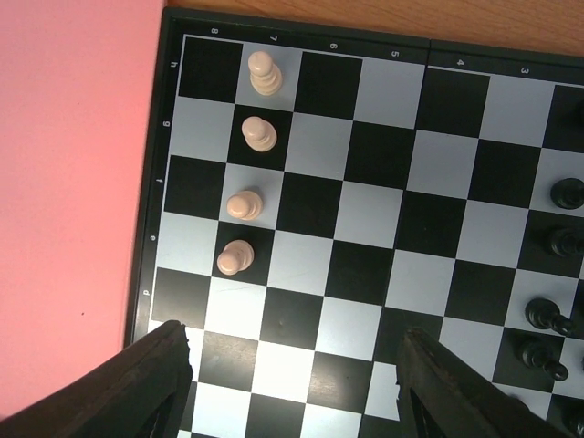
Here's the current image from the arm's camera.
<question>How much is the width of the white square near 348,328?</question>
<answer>3.1 cm</answer>
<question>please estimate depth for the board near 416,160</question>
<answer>18.5 cm</answer>
